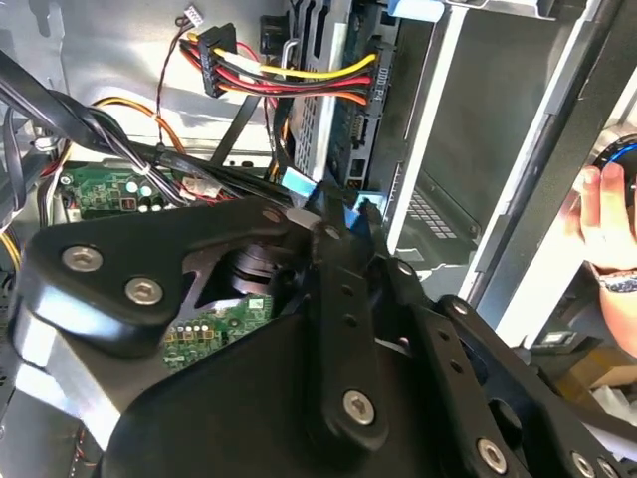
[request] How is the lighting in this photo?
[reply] It is bright enough to see clearly, with some glare on the shiny metal surfaces.
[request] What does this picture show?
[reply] A black robotic gripper reaches into an open metal case holding cables and green circuit boards, with a person's hand visible off to the side.
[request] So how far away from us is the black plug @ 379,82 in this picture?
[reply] 13.3 centimetres
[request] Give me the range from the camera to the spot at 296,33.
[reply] 20.9 centimetres
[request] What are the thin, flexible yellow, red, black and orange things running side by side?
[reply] Electrical wires
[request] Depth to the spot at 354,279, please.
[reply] 9.7 centimetres
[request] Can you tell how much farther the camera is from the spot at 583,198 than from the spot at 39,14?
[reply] 18.7 centimetres
